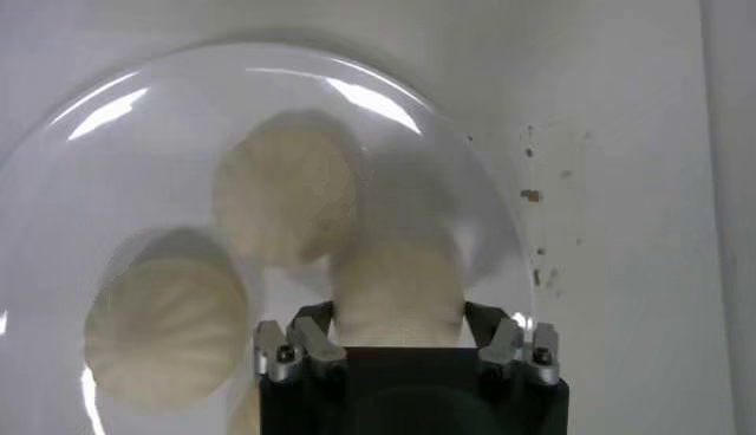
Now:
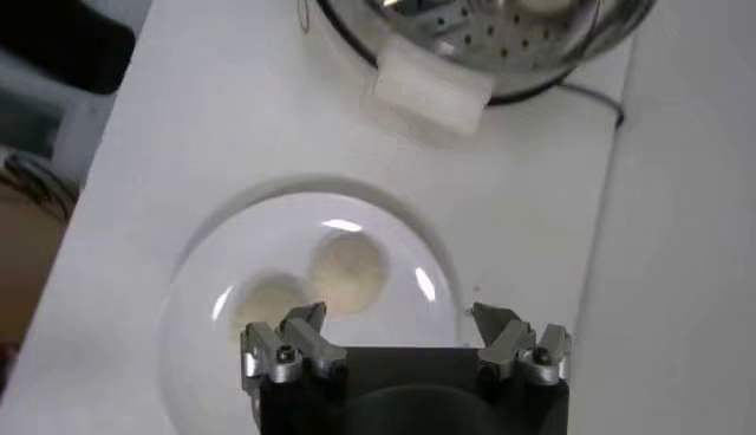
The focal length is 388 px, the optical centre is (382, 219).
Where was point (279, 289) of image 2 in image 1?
[154, 257]
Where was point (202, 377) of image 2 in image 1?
out of view
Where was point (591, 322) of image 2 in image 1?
[704, 184]
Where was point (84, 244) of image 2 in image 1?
out of view
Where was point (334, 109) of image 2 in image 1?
out of view
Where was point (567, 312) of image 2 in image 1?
[662, 178]
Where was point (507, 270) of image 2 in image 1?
[547, 132]
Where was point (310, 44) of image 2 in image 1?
out of view
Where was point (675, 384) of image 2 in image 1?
out of view
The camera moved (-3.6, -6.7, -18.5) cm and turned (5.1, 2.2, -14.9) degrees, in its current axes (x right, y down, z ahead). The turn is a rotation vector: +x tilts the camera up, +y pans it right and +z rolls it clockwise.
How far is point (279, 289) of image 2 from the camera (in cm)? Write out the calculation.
In image 1: (154, 257)
Lens distortion: small
Corrected for the turn = (154, 257) rotated by (-5.1, -2.2, 14.9) degrees = (125, 229)
Shift in x = 125 - 279 = -154 px
Pixels from centre = 125 - 382 = -257 px
Depth = (focal length * move right - pixels from centre * move ahead) / shift = (388 * (-3.6) - (-257) * (-18.5)) / (-154) = (-1396.8 - 4754.5) / (-154) = -6151.3 / (-154) = 39.9 cm
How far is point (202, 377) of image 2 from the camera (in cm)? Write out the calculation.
In image 1: out of view, so can't triangulate
Depth by eye: about 38.1 cm
